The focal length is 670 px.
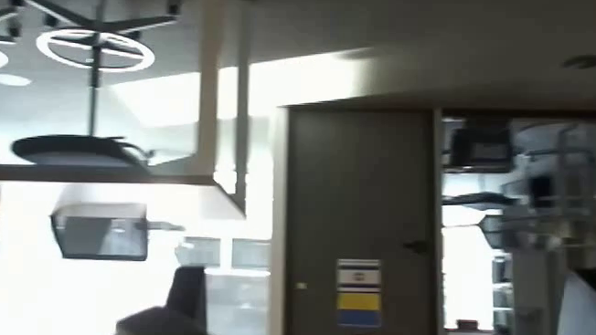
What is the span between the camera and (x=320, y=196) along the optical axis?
5.117 meters

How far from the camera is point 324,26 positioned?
139.23 inches

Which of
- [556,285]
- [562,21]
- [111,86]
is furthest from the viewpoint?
[556,285]

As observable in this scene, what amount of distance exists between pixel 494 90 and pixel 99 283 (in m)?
3.129

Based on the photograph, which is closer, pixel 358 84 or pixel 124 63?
pixel 124 63

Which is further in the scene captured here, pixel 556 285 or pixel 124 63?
pixel 556 285

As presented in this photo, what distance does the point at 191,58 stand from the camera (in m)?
3.900

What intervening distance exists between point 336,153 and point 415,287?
3.802 ft

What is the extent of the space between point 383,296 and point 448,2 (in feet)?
8.102

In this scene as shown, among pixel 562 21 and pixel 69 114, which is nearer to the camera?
pixel 562 21

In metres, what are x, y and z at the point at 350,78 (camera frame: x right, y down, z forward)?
(0.329, -0.568, 4.328)

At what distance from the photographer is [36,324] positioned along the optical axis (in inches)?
192.45

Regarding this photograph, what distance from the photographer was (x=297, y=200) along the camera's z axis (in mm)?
5120

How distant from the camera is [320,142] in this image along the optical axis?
17.025 ft

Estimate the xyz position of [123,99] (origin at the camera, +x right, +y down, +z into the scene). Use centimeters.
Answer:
(-118.5, -46.5, 451.7)

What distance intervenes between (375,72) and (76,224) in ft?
6.741

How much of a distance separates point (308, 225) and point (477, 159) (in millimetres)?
1417

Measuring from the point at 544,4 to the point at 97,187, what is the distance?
219.4 centimetres

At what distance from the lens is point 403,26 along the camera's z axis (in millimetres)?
3515

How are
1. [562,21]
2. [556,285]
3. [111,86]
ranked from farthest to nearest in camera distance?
1. [556,285]
2. [111,86]
3. [562,21]

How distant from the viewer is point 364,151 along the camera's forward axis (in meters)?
5.157

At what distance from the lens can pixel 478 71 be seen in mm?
4164

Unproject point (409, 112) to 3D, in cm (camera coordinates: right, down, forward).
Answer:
(83.5, -41.2, 516.4)
